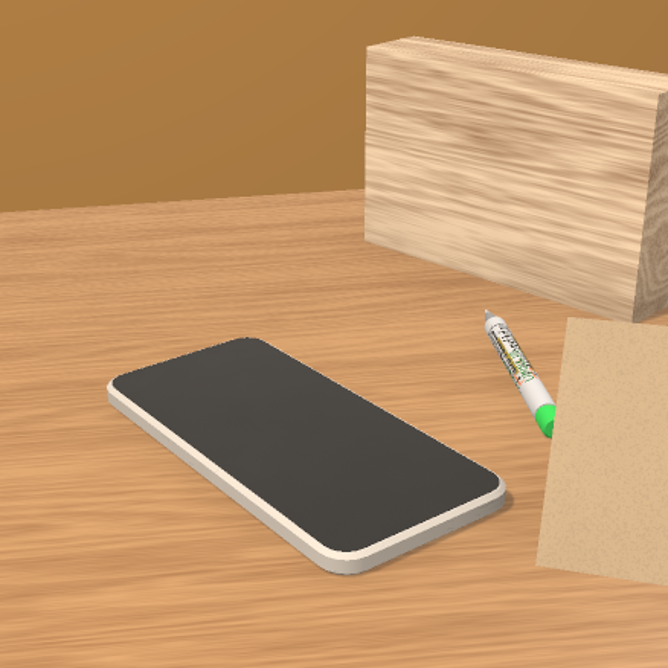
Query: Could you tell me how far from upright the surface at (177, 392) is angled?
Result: 90°
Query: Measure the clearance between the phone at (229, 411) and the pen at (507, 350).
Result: 3.8cm
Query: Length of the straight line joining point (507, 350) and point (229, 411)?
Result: 12.0cm
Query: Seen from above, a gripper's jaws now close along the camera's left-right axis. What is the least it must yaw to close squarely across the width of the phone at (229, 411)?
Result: 38°
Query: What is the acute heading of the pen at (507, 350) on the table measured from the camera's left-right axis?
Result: 83°
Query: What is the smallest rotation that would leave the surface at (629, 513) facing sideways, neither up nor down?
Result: 46°
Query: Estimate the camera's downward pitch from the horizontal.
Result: 24°
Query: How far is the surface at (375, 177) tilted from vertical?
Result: 0°
